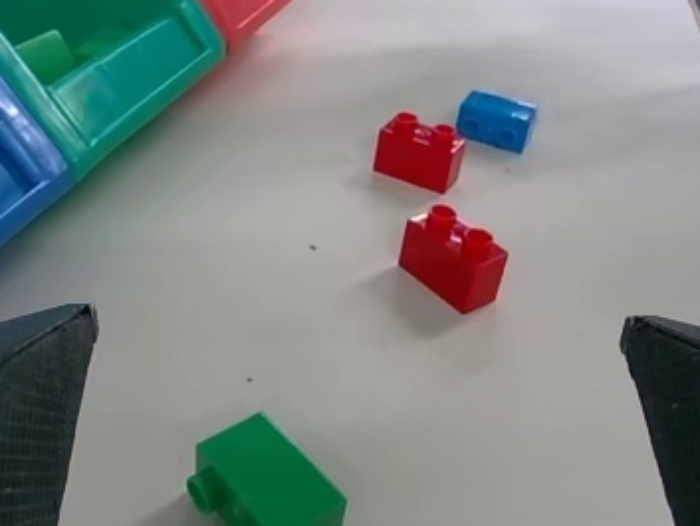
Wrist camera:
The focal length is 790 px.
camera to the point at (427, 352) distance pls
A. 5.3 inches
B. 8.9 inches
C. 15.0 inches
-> B. 8.9 inches
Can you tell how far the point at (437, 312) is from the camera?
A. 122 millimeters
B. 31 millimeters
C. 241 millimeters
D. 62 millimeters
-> C. 241 millimeters
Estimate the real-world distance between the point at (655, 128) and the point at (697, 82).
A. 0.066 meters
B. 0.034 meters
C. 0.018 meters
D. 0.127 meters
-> A. 0.066 meters
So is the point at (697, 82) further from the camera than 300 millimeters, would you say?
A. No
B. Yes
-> B. Yes
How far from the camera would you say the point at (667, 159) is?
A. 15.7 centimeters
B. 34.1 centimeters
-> B. 34.1 centimeters
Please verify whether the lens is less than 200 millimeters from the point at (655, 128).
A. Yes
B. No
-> B. No
